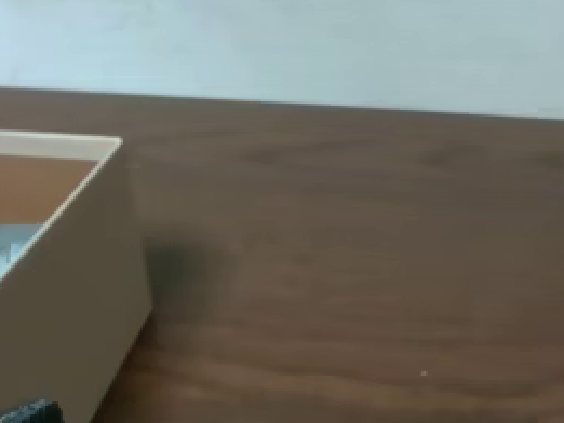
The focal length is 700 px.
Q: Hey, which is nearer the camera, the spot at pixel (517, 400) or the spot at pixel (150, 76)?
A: spot at pixel (517, 400)
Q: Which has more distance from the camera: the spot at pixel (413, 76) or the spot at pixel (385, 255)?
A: spot at pixel (413, 76)
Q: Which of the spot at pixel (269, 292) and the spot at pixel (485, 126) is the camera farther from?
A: spot at pixel (485, 126)
